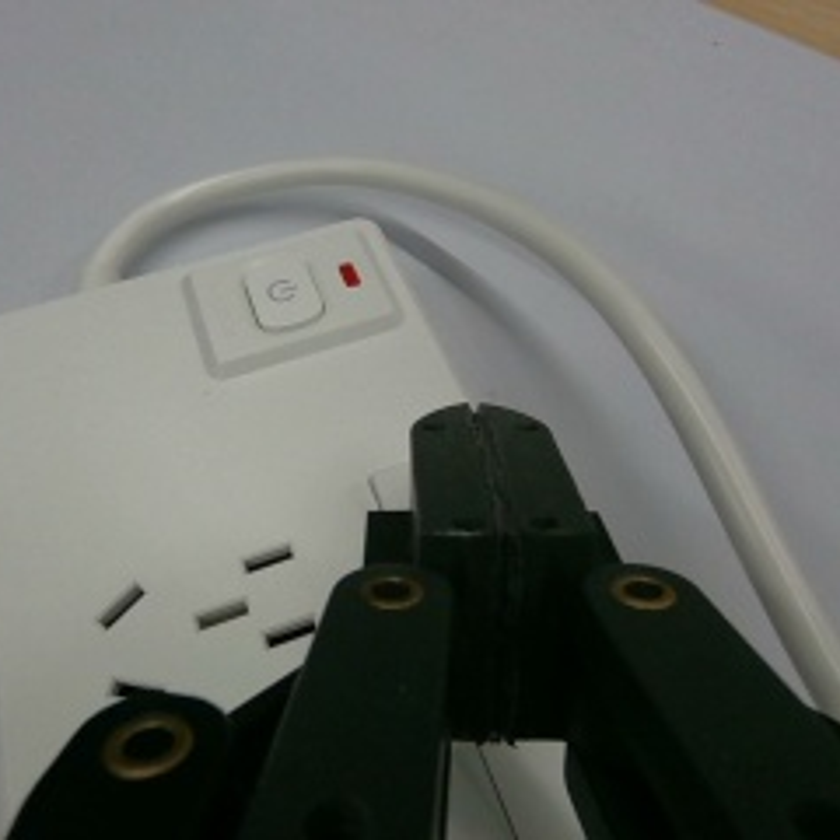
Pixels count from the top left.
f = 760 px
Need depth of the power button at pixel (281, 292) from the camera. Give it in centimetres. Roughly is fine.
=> I'd estimate 15 cm.
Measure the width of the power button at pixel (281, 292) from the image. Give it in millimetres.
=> My estimate is 12 mm.
